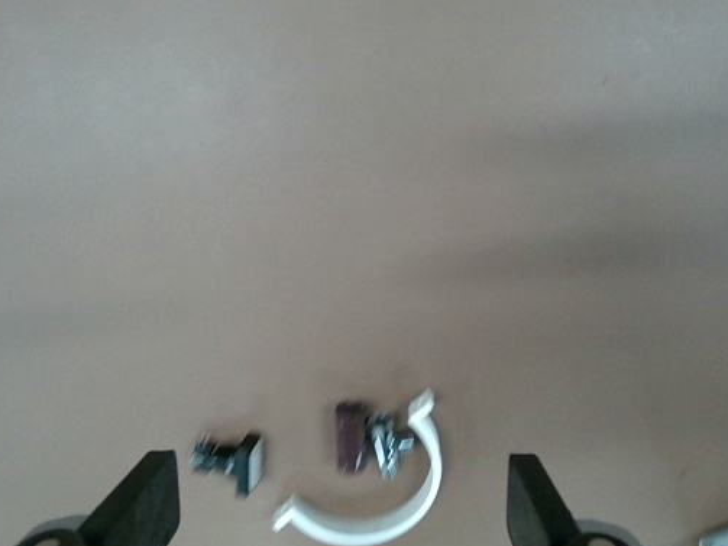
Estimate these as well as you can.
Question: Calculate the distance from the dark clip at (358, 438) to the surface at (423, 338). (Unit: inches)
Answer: 4.3

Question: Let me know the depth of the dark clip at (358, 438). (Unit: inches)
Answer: 20.1

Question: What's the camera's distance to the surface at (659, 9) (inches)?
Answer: 16.8

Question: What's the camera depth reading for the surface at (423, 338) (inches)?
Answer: 19.9

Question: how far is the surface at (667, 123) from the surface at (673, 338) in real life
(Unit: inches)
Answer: 7.6

